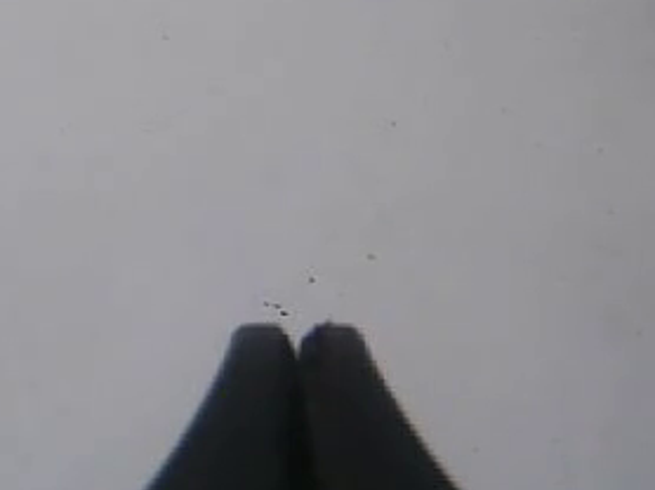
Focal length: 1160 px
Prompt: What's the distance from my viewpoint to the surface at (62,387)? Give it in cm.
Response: Close to 35.3 cm.

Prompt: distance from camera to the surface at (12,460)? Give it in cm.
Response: It's about 33.8 cm away.

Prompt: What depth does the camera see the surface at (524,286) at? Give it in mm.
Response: 376 mm, roughly.

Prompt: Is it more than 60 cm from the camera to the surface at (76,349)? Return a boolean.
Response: False

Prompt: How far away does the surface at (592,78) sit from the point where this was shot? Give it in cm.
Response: Roughly 44.4 cm from the viewpoint.

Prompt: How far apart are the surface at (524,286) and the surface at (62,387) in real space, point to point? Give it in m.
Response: I'd say 0.147 m.

